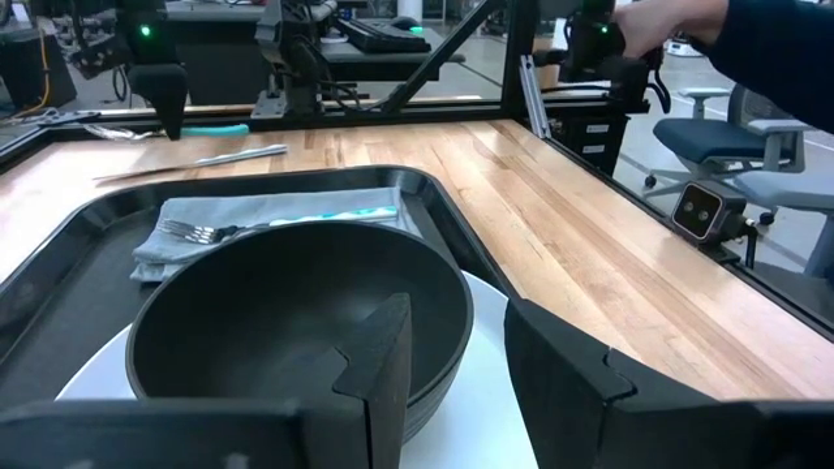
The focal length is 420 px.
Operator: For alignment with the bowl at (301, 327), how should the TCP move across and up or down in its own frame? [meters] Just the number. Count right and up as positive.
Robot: (-0.085, -0.087)
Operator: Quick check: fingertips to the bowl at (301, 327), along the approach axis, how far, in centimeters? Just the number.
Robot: 13.2
